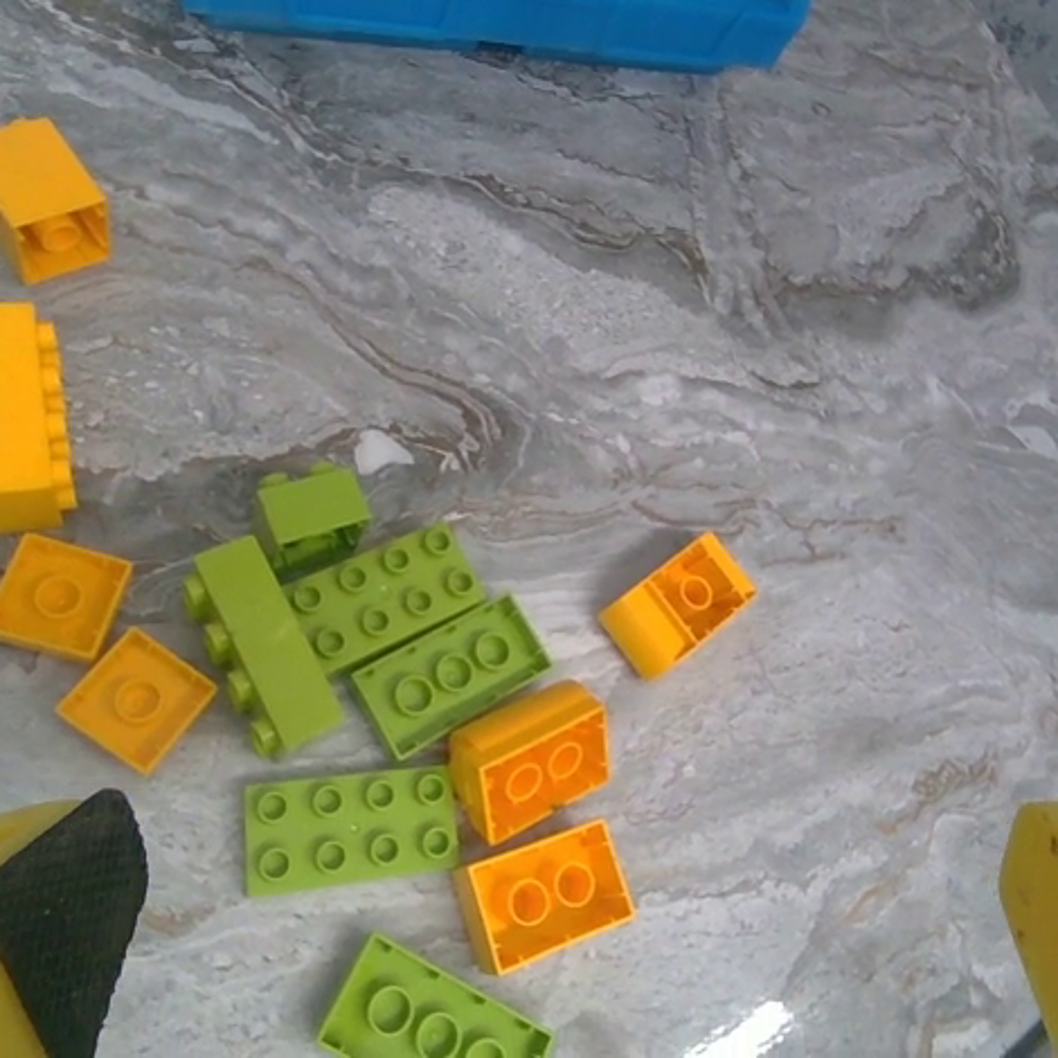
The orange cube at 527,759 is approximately 3.7 cm in width.
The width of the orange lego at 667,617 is 3.2 cm.
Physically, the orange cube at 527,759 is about 5.2 cm in length.
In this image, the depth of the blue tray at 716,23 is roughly 44.4 cm.
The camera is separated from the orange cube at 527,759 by 27.7 cm.
